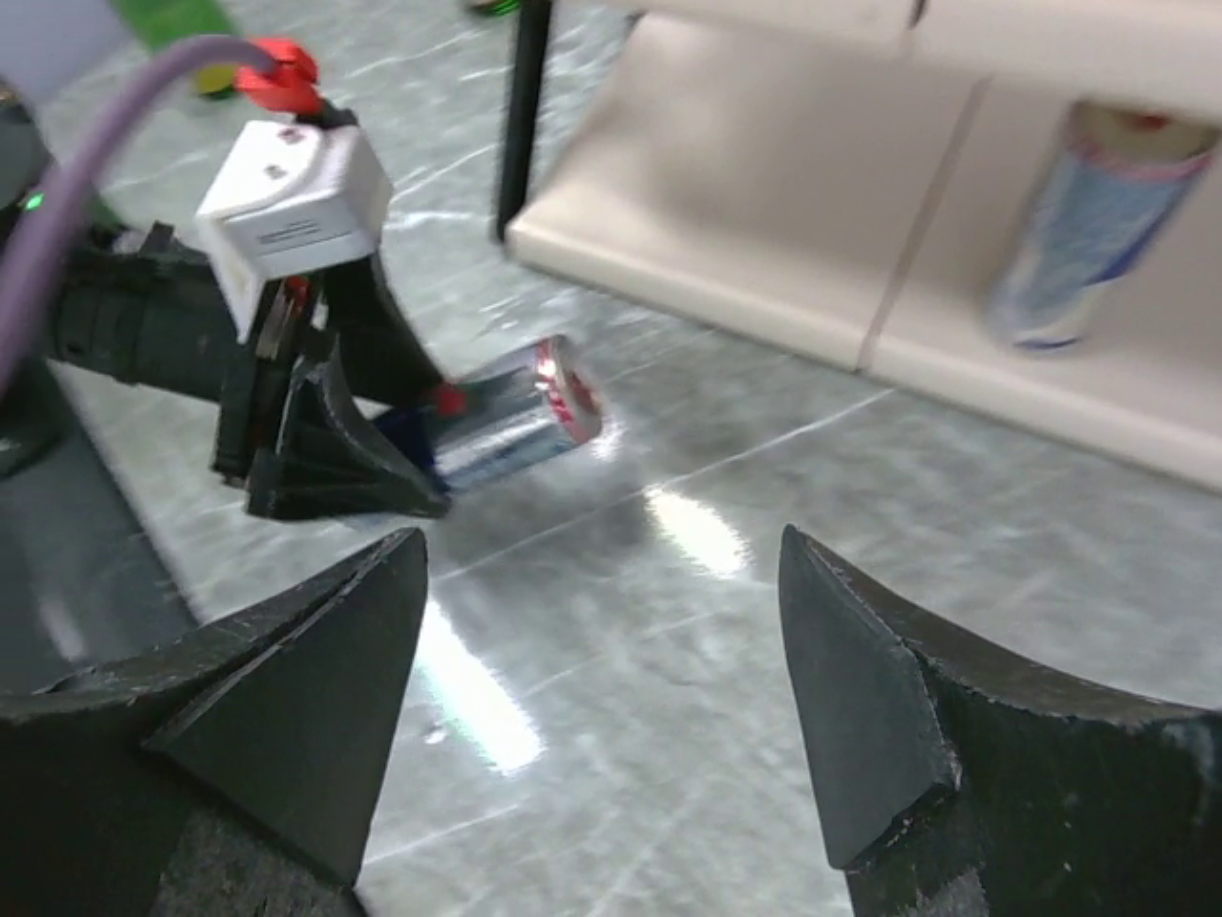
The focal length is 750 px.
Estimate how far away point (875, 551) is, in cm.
38.0
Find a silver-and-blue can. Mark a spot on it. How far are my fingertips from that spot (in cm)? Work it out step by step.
Where the fingertips would meet: pixel (598, 548), depth ≈ 14.9 cm
Silver-and-blue can: pixel (1127, 167), depth ≈ 26.1 cm
Ahead = object depth - fingertip depth = 26.1 - 14.9 = 11.2 cm
Right of the fingertips ≈ 18.2 cm
Down from the fingertips ≈ -11.9 cm
Total distance = √(ahead² + right² + down²) = √(11.2² + 18.2² + (-11.9)²) = 24.5 cm
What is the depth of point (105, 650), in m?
0.442
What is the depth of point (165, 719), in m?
0.067
